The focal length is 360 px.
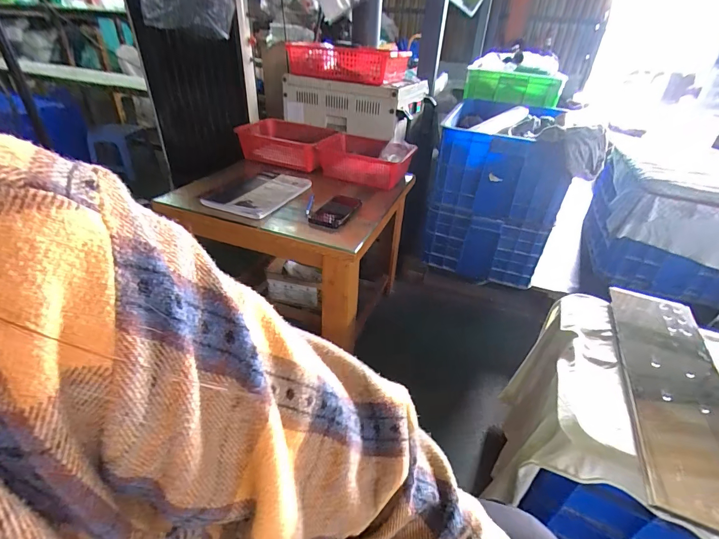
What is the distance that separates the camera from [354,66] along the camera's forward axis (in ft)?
3.726

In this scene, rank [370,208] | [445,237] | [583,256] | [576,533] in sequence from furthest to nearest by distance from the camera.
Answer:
1. [583,256]
2. [445,237]
3. [370,208]
4. [576,533]

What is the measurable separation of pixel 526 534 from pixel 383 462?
200mm

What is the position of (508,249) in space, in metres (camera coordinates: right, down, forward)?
(0.487, -0.065, 1.186)

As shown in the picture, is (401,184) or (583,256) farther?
(583,256)

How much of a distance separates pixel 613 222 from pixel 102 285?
1515mm

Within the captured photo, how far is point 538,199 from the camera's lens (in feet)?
3.500

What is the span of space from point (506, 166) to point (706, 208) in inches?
24.59

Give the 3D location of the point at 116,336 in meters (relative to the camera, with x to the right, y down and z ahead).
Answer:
(-0.084, 0.023, 0.126)

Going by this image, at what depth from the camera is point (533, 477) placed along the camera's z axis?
0.627 metres

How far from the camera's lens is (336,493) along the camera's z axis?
0.225 m

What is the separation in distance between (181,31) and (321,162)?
2.385 feet

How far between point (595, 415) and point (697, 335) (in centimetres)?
35.5

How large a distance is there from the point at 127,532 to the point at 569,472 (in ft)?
1.901

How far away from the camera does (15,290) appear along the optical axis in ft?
0.343

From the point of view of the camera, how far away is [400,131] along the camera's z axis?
46.74 inches

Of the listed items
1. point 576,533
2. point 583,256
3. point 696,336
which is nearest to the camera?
point 576,533

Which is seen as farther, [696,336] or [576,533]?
[696,336]

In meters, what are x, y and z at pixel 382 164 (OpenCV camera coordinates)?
(0.063, -0.291, 1.008)

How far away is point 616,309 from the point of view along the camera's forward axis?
77.9 centimetres

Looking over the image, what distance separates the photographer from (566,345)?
70.7cm

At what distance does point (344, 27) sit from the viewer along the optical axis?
171.5cm

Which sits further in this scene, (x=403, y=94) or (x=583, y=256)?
(x=583, y=256)
